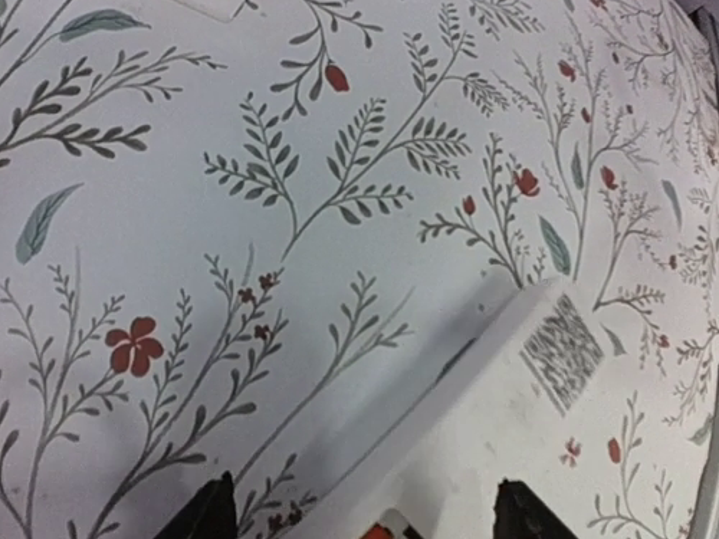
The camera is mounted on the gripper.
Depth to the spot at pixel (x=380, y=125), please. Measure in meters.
0.152 meters.

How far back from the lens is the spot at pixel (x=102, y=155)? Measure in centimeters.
Roughly 11.4 centimeters.

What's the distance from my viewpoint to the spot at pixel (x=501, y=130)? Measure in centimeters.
The depth is 17.6 centimeters.

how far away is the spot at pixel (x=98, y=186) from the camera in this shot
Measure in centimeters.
Approximately 11.2 centimeters.

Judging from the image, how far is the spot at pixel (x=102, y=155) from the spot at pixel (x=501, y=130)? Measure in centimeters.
Around 13.8 centimeters.

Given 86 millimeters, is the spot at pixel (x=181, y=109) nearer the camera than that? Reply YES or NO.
NO

